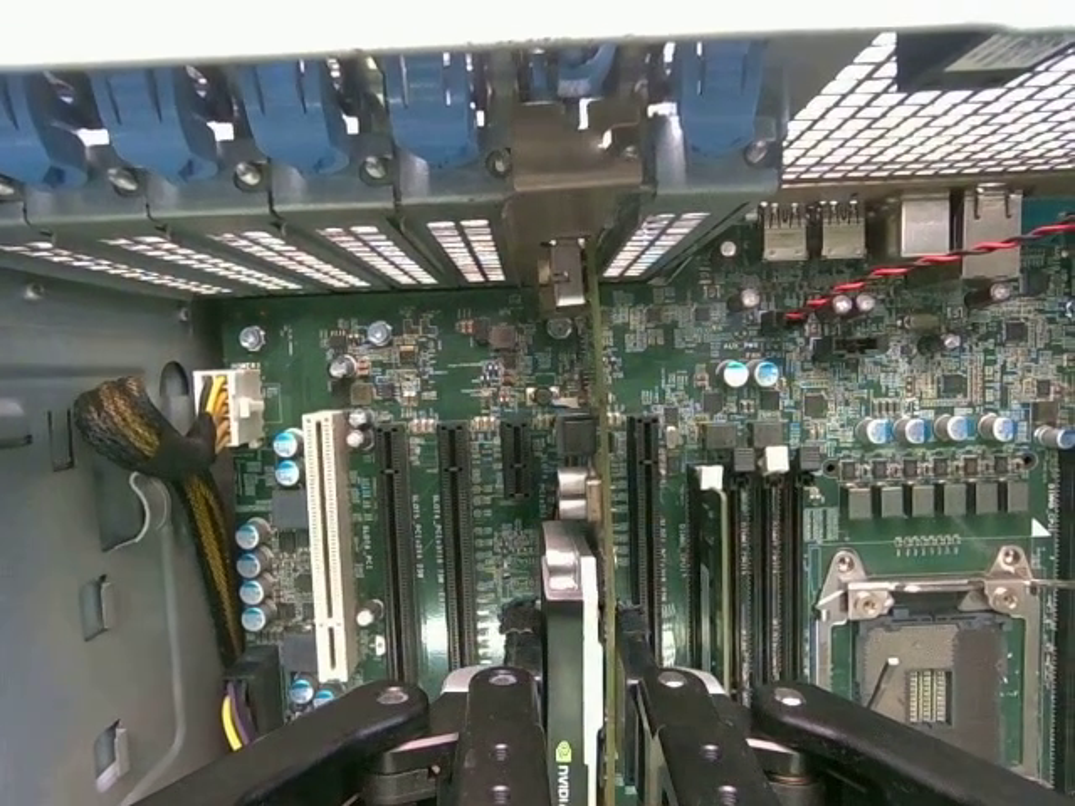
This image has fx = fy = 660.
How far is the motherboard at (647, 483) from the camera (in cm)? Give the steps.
True span ≈ 27.5 cm
Endpoints: (236, 456), (1060, 511)
Span in the image = √((1060 − 236)² + (511 − 456)²) = 826 px
Distance = focal length × true span / span in the image = 660 × 27.5 / 826 = 22.0 cm
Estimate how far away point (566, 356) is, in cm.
21.6
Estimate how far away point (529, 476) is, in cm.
21.5
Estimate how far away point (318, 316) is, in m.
0.215
